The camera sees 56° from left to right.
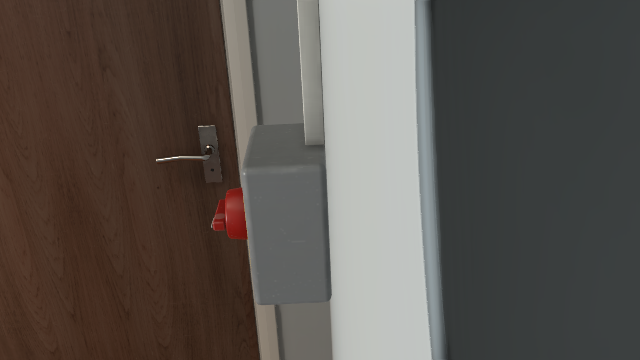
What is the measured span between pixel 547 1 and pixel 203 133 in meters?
1.098

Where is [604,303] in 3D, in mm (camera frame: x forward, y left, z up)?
(356, -168, -73)

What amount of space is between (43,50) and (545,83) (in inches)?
48.00

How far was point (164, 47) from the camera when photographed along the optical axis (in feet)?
4.410

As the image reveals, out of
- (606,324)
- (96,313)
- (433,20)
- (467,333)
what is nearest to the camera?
(606,324)

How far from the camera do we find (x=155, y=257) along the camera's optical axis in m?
1.582

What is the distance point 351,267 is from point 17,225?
165.4 cm

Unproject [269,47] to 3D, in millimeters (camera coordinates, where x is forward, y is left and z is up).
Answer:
(1346, 113, 297)

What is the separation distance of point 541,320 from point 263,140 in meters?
0.263

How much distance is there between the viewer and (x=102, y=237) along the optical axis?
1553 millimetres

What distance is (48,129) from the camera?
56.04 inches

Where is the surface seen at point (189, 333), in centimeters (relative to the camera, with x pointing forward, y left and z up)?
(169.2, 36.8, -43.2)

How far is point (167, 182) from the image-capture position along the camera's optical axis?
1.488m

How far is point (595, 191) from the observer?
0.361 meters

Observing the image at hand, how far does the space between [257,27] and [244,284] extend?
0.690m

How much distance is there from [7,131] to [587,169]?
1394 millimetres

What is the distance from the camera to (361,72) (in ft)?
0.142

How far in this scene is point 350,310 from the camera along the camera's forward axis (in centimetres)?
8.8

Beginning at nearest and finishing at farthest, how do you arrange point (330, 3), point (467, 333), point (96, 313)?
1. point (330, 3)
2. point (467, 333)
3. point (96, 313)

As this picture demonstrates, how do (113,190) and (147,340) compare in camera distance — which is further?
(147,340)

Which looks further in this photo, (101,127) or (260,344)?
(260,344)

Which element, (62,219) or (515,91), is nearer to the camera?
(515,91)

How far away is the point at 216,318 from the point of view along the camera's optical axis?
167.1cm
